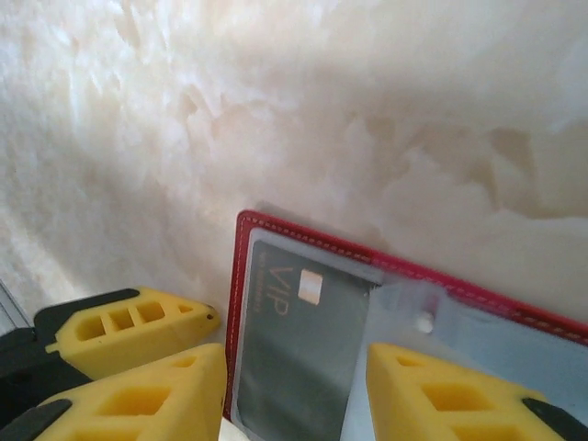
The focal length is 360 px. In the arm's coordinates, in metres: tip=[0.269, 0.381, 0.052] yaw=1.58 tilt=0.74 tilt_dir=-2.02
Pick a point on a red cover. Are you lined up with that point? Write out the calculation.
Red cover: pixel (470, 294)
Where the gripper would land if lowered straight down: (358, 320)
Offset right in the image ≈ 0.031 m
Offset up in the image ≈ 0.014 m
Image right, in the arm's axes = (cos(yaw), sin(yaw)) = (cos(1.58), sin(1.58)) = (-0.009, 1.000)
Image up, in the arm's axes = (-sin(yaw), cos(yaw)) = (-1.000, -0.009)
Move = offset right × image right + offset up × image up = 0.031 × (-0.009, 1.000) + 0.014 × (-1.000, -0.009) = (-0.014, 0.031) m
Target = tip + move = (0.269, 0.381) + (-0.014, 0.031) = (0.255, 0.412) m
Distance to move = √((-0.014)² + 0.031²) = 0.034 m
Lined up (within 0.02 m)? 0.034 ≥ 0.02, so no
